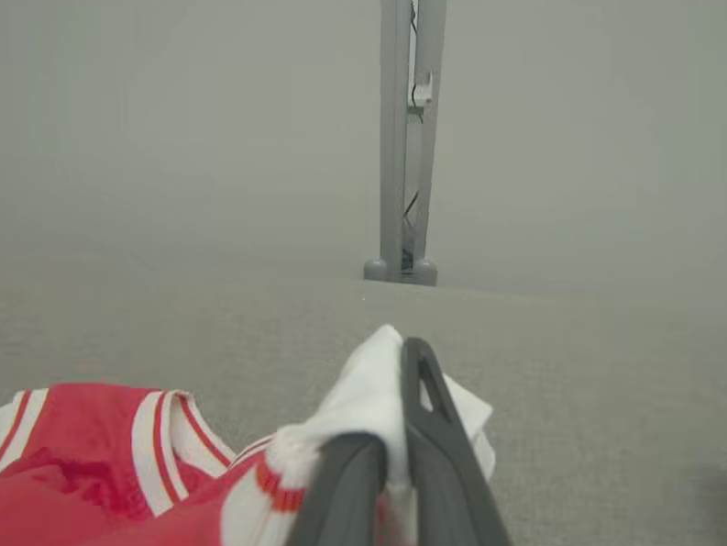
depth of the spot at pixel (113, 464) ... 0.208 meters.
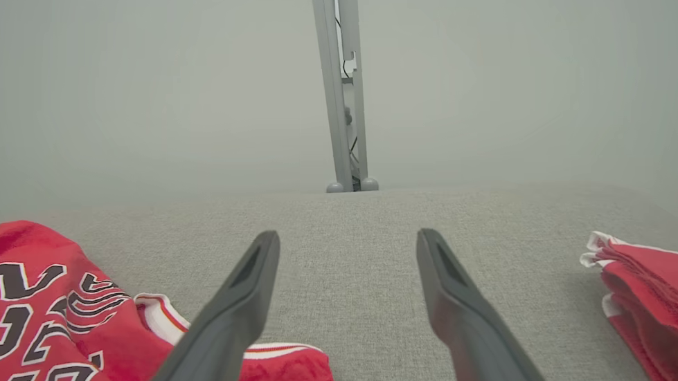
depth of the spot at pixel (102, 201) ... 0.813 meters.
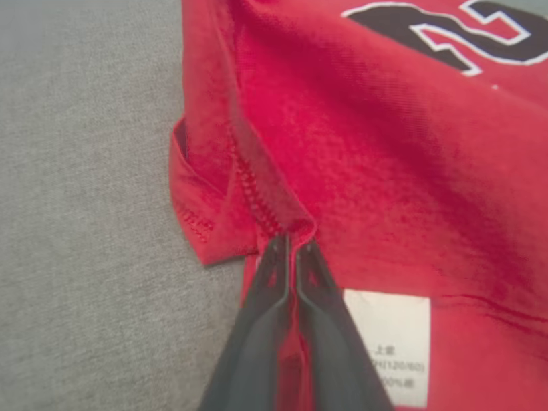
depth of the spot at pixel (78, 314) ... 0.113 meters.
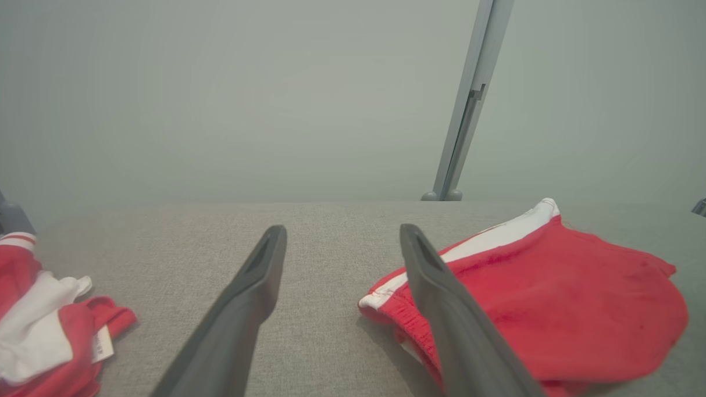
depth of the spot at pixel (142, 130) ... 0.553 meters.
